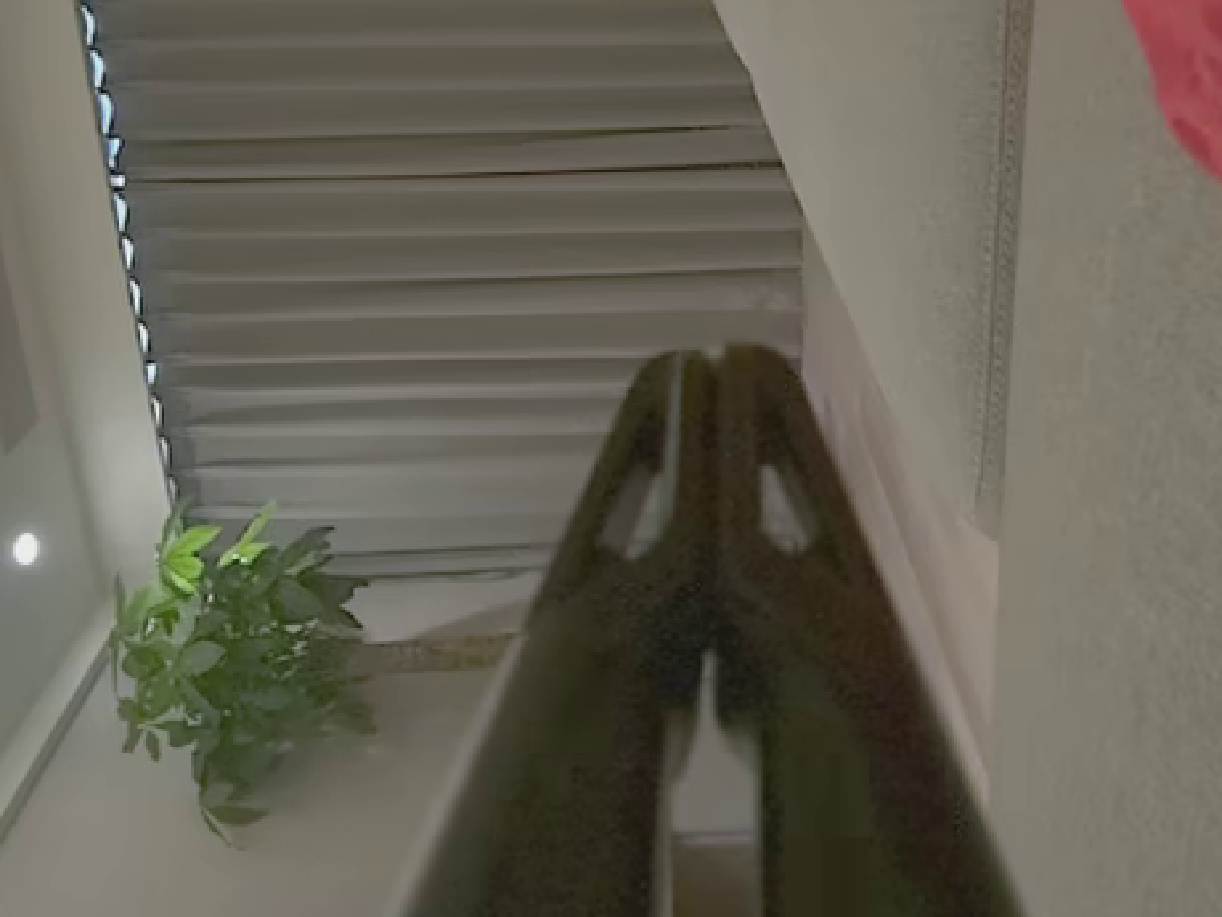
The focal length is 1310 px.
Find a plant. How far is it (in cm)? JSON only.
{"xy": [234, 634], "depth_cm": 330.5}
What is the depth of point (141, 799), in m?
3.377
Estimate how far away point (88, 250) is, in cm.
375.9
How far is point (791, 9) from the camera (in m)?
1.015
